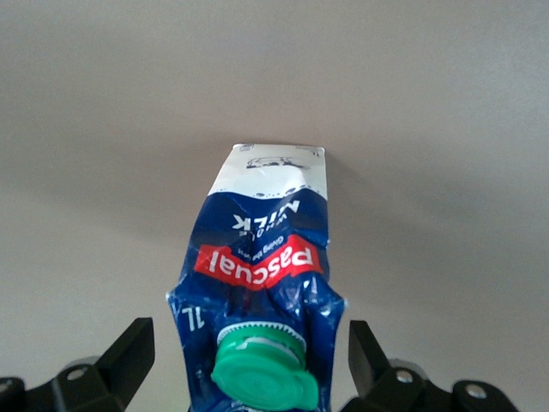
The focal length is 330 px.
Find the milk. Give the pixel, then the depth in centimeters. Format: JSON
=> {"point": [262, 258], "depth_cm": 13.5}
